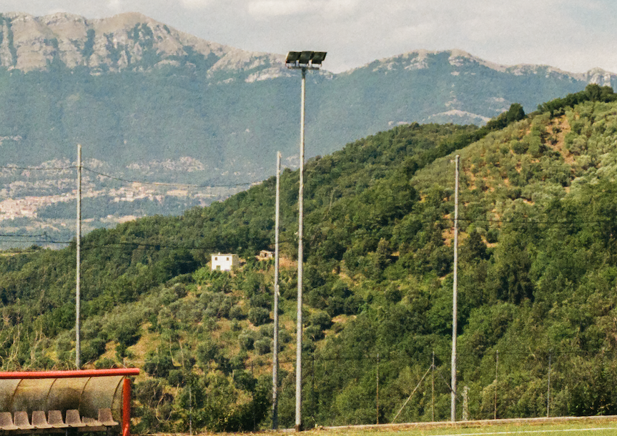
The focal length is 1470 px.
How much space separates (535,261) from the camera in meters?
71.2

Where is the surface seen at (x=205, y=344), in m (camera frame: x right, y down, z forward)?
(-4.83, 5.98, 69.04)

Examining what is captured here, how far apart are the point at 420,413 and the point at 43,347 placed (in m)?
16.5

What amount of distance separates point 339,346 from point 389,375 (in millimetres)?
5108

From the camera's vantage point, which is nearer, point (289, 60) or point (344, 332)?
point (289, 60)

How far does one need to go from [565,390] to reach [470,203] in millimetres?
33134

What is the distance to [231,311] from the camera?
73290 millimetres

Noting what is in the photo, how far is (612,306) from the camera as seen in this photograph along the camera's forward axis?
215ft

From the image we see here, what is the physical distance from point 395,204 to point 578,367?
24.3 metres

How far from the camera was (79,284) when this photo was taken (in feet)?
121

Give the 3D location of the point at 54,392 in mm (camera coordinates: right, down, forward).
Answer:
(-6065, 4191, 34759)

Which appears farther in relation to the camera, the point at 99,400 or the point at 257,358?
the point at 257,358

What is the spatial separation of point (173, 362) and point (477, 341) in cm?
1354

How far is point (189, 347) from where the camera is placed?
225ft

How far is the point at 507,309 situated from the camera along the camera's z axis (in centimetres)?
6802

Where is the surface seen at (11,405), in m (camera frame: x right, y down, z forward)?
(-6.98, 4.43, 34.08)

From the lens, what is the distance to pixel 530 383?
5444 cm

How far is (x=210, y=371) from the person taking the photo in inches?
2578

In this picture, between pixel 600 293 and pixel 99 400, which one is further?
pixel 600 293

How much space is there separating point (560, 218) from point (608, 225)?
8.47ft

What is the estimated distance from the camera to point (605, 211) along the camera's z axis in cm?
7350
